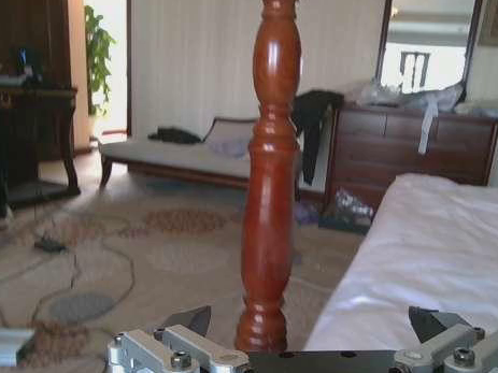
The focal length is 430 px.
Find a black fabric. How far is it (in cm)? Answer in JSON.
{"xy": [172, 135], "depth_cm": 389.5}
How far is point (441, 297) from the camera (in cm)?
66.1
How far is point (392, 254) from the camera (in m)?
0.83
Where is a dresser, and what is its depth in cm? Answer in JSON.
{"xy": [375, 139], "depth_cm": 313.1}
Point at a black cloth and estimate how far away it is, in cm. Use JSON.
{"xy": [311, 104], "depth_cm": 290.0}
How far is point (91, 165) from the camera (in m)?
4.33
